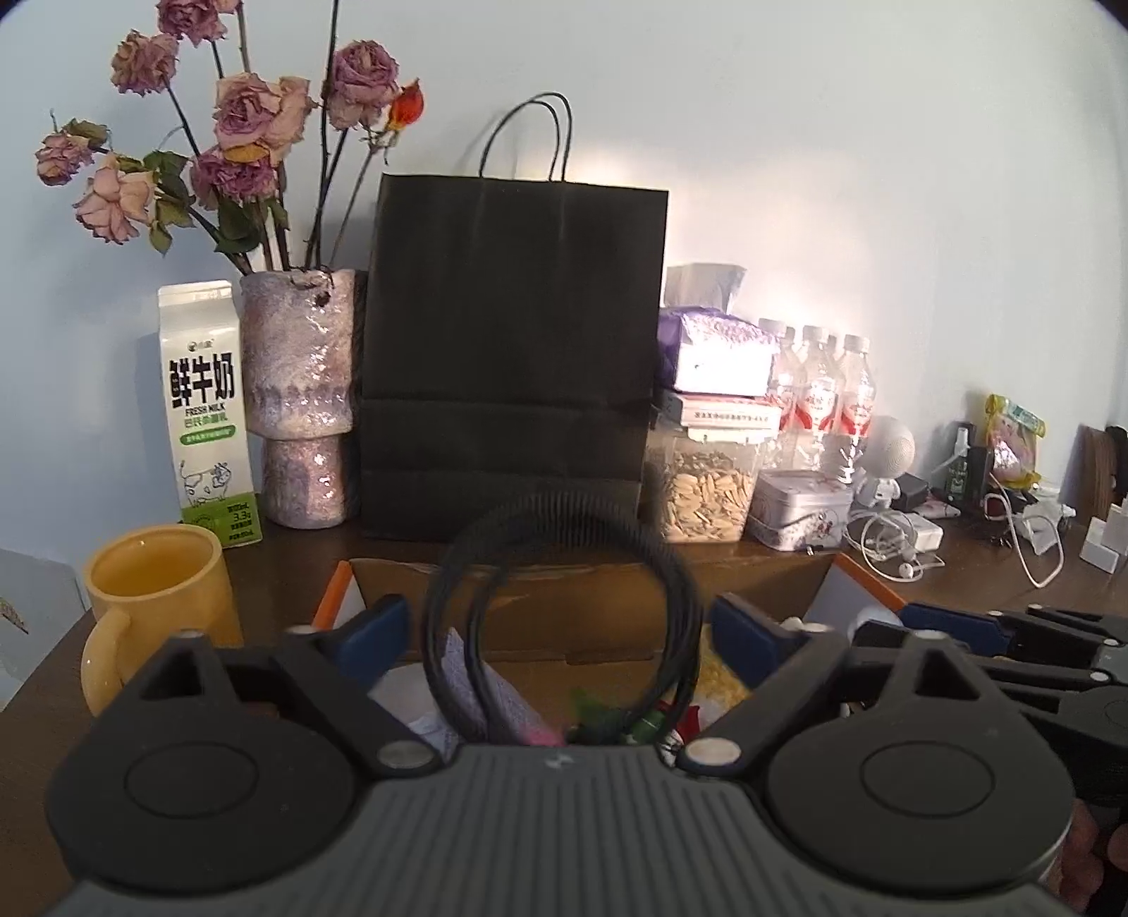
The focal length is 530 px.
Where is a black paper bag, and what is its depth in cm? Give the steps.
Position in the image: (513, 354)
Endpoints: (363, 352), (654, 371)
Size in pixels = sqrt((654 - 363)^2 + (371 - 352)^2) = 292 px
Actual size: about 25.0 cm
Distance from the camera = focal length * actual size / size in pixels = 530 * 25.0 / 292 = 45.4 cm
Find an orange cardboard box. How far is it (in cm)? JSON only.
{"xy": [585, 610], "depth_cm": 31.3}
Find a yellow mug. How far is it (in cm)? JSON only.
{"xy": [156, 607], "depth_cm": 20.6}
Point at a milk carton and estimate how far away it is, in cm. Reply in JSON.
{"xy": [208, 408], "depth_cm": 36.2}
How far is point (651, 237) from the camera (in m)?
0.409
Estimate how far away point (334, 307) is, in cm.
40.6
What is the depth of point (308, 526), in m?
0.459
